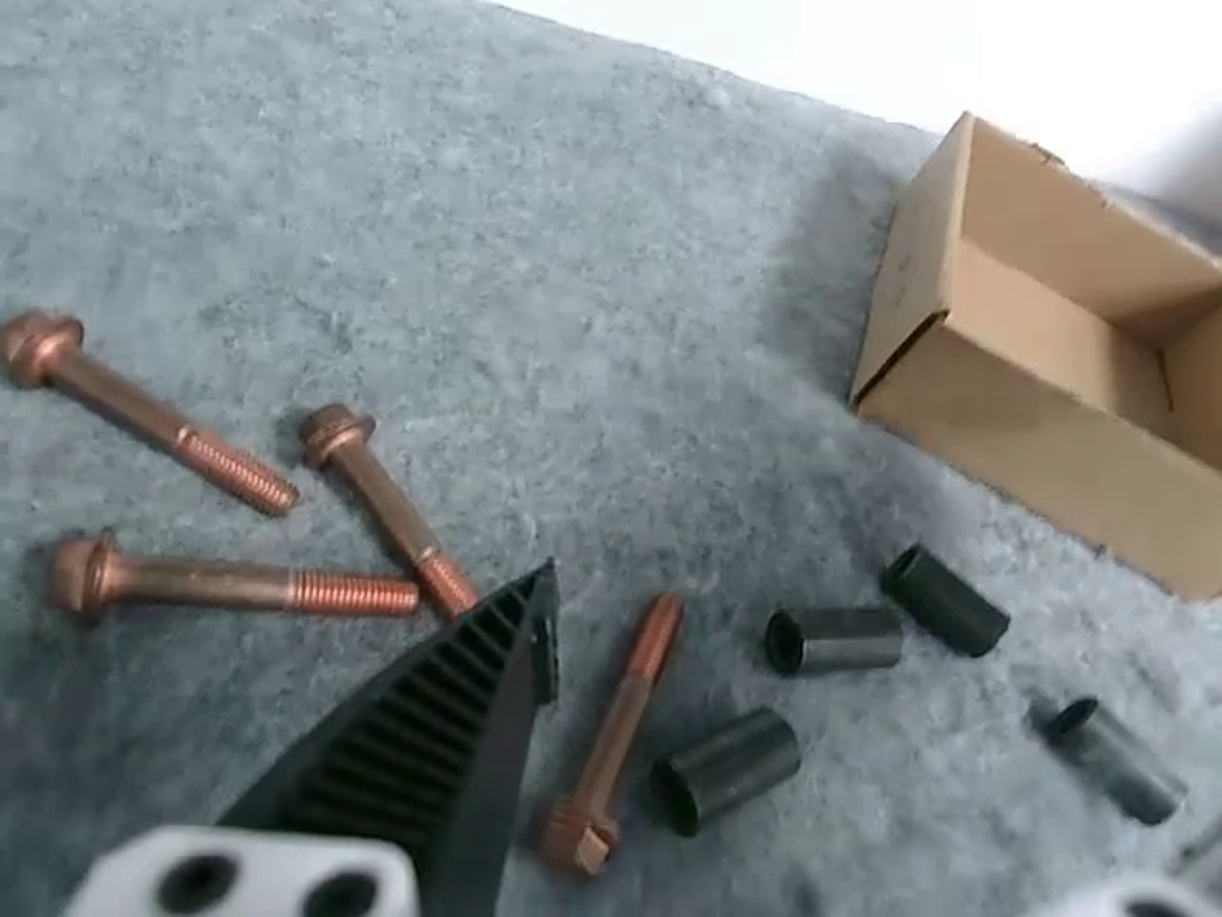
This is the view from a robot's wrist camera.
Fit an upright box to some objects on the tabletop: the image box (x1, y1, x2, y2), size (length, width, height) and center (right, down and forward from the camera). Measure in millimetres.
1. copper bolt: [50, 533, 418, 623]; [73, 15, 15]; [-79, 29, 190] mm
2. black cylindrical tube: [653, 709, 802, 837]; [32, 17, 15]; [27, 74, 204] mm

